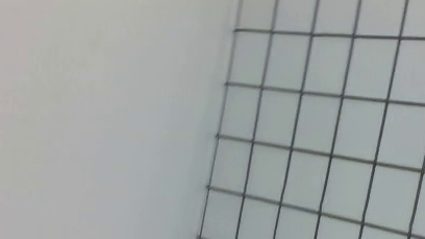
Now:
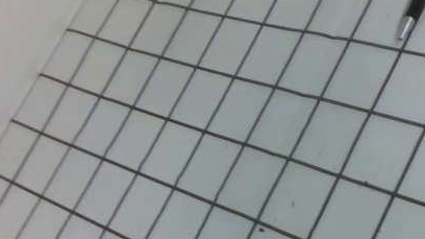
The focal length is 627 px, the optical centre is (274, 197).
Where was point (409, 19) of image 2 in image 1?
out of view
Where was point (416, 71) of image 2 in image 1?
out of view
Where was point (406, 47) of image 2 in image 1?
out of view
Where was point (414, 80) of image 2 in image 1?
out of view
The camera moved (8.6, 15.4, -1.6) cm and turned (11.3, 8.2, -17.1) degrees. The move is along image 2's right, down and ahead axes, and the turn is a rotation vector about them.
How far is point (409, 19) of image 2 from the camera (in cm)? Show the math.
Same point in image 1: out of view, so can't triangulate
Depth ≈ 42.4 cm
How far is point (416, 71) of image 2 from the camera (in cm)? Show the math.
Same point in image 1: out of view, so can't triangulate
Depth ≈ 41.1 cm
